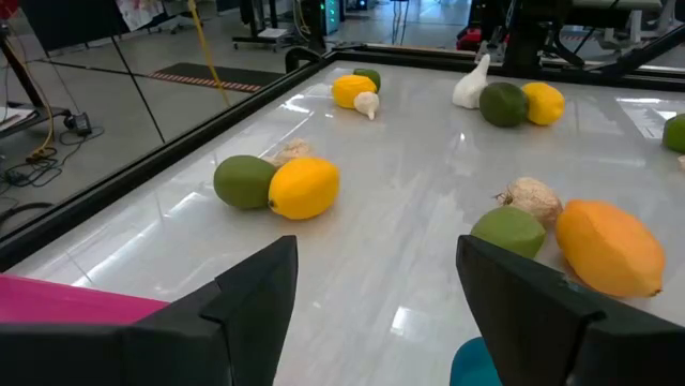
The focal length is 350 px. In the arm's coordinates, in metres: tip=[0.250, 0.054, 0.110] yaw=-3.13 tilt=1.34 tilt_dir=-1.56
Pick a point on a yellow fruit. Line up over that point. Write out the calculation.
Yellow fruit: pixel (610, 246)
Going straight down, the gripper lands: below the image
Error right in the image: about 0.157 m
Error up in the image: about 0.083 m
Image right, in the arm's axes = (cos(yaw), sin(yaw)) = (cos(-3.13), sin(-3.13)) = (-1.000, -0.012)
Image up, in the arm's axes = (-sin(yaw), cos(yaw)) = (0.012, -1.000)
Move = error right * image right + error up * image up = 0.157 * (-1.000, -0.012) + 0.083 * (0.012, -1.000) = (-0.156, -0.085) m
Goal = tip + move = (0.250, 0.054) + (-0.156, -0.085) = (0.094, -0.031) m
Distance to move = sqrt((-0.156)^2 + (-0.085)^2) = 0.178 m
Lined up before moving (within 0.02 m)? 0.178 >= 0.02, so no
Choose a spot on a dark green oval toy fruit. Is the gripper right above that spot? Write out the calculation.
Dark green oval toy fruit: pixel (503, 102)
Going straight down, the gripper lands: below the image
Error right in the image: about 0.190 m
Error up in the image: about 0.351 m
Image right, in the arm's axes = (cos(yaw), sin(yaw)) = (cos(-3.13), sin(-3.13)) = (-1.000, -0.012)
Image up, in the arm's axes = (-sin(yaw), cos(yaw)) = (0.012, -1.000)
Move = error right * image right + error up * image up = 0.190 * (-1.000, -0.012) + 0.351 * (0.012, -1.000) = (-0.186, -0.353) m
Goal = tip + move = (0.250, 0.054) + (-0.186, -0.353) = (0.064, -0.299) m
Distance to move = sqrt((-0.186)^2 + (-0.353)^2) = 0.399 m
Lined up (within 0.02 m)? 0.399 >= 0.02, so no
